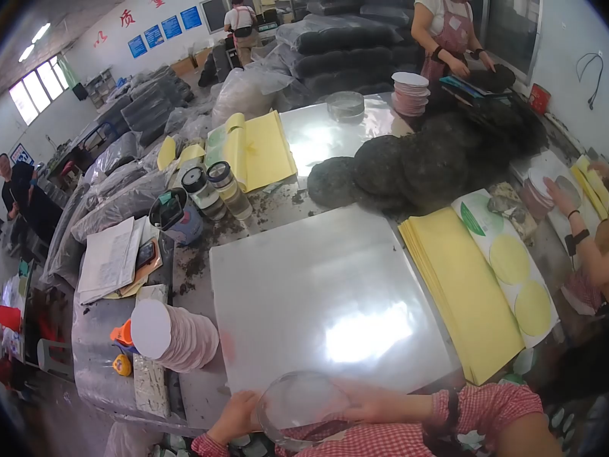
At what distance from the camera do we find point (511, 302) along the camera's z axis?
1.296 ft

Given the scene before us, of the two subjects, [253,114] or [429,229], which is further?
[253,114]

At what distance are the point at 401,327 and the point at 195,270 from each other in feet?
1.935

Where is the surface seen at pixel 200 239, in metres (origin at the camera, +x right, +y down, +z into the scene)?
(-0.336, 0.035, 0.702)

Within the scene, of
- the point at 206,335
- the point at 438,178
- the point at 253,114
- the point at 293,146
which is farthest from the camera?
the point at 253,114

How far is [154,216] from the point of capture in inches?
24.95

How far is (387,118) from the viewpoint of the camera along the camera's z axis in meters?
0.876

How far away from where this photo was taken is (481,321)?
411 millimetres

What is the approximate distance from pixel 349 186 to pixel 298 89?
1.302 m

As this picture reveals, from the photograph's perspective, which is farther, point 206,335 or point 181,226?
point 181,226

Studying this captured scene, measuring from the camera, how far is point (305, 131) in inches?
34.86

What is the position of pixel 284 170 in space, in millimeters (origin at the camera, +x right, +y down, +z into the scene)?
(-67, -197, 773)

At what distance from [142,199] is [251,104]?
1.358 metres

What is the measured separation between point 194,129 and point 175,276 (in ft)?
6.019

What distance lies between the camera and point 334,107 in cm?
90.1

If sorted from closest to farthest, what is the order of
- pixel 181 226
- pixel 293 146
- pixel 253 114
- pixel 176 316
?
pixel 176 316 < pixel 181 226 < pixel 293 146 < pixel 253 114

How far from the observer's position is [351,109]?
88.1cm

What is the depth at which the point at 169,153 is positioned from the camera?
82.8 centimetres

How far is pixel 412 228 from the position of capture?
570 mm

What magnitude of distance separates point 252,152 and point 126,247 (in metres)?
0.622

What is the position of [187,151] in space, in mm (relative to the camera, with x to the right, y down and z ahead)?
(-516, -336, 893)

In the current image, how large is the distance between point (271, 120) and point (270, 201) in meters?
0.457
